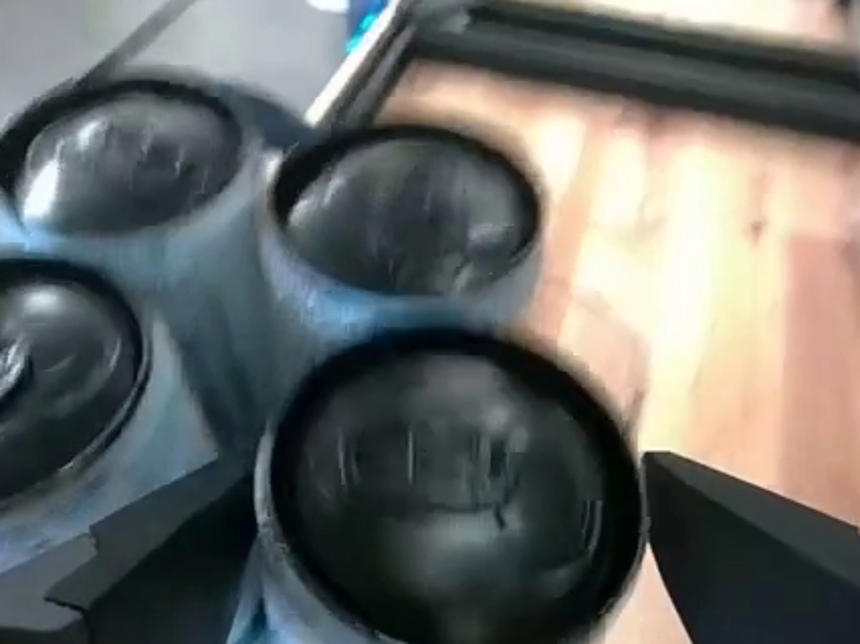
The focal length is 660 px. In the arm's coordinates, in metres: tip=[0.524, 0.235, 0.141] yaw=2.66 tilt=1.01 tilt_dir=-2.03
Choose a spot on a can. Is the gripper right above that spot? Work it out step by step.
Can: at (451, 501)
Spot straight below the gripper: (460, 482)
Offset right in the image ≈ -0.002 m
Offset up in the image ≈ -0.010 m
Image right, in the arm's axes = (cos(yaw), sin(yaw)) = (cos(2.66), sin(2.66)) = (-0.886, 0.463)
Image up, in the arm's axes = (-sin(yaw), cos(yaw)) = (-0.463, -0.886)
Move = offset right * image right + offset up * image up = -0.002 * (-0.886, 0.463) + (-0.010) * (-0.463, -0.886) = (0.006, 0.008) m
Goal = tip + move = (0.524, 0.235) + (0.006, 0.008) = (0.530, 0.243) m
Length of the move = sqrt(0.006^2 + 0.008^2) = 0.010 m
Lined up (within 0.02 m)? 0.010 < 0.02, so yes
